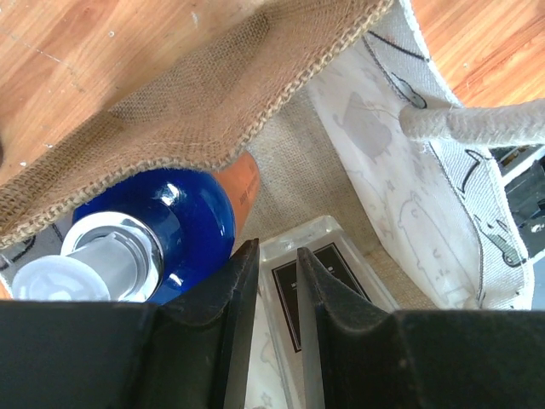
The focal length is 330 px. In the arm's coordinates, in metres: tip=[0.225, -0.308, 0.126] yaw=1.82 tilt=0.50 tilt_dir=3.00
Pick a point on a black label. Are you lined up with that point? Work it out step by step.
Black label: at (287, 295)
Going straight down, the gripper lands at: (251, 178)
Gap right in the picture ≈ 0.016 m
Gap up in the picture ≈ -0.063 m
Picture right, in the arm's axes = (cos(yaw), sin(yaw)) = (cos(1.82), sin(1.82)) = (-0.247, 0.969)
Picture up, in the arm's axes = (-sin(yaw), cos(yaw)) = (-0.969, -0.247)
Move = gap right · picture right + gap up · picture up = 0.016 · (-0.247, 0.969) + (-0.063) · (-0.969, -0.247) = (0.057, 0.031) m
Target = tip + move = (0.225, -0.308) + (0.057, 0.031) = (0.282, -0.277) m
Distance to move = √(0.057² + 0.031²) = 0.065 m
Lined up (within 0.02 m)? 0.065 ≥ 0.02, so no
